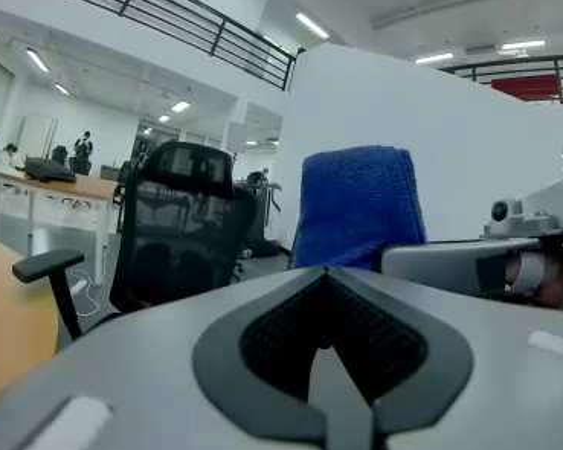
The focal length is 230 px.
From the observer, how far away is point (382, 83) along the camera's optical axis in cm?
232.5

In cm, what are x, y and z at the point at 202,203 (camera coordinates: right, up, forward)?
(-30.5, 7.3, 89.0)

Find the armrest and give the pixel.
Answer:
[48, 267]

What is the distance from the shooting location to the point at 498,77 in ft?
7.397

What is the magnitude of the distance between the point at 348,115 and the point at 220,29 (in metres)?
2.678

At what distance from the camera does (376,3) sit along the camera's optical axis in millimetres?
3730

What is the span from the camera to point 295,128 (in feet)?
12.029

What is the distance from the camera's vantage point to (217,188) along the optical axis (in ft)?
2.867

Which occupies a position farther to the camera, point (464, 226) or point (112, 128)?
point (112, 128)

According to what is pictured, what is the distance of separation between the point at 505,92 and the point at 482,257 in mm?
4092

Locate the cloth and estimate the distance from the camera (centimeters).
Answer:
(359, 205), 14.5 centimeters

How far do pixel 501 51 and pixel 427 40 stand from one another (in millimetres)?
2148

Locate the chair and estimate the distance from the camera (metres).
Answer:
(188, 217), 0.881 metres

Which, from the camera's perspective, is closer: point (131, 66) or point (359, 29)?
point (131, 66)

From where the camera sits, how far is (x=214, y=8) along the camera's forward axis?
2761 mm

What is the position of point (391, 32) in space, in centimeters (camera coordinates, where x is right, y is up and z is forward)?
(304.8, 540.9, 454.1)

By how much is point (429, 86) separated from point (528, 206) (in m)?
2.665

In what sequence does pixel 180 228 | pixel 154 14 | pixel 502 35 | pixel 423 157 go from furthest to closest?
pixel 502 35 > pixel 154 14 > pixel 423 157 > pixel 180 228

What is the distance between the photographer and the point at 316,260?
0.155 meters

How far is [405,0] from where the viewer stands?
3.255 m
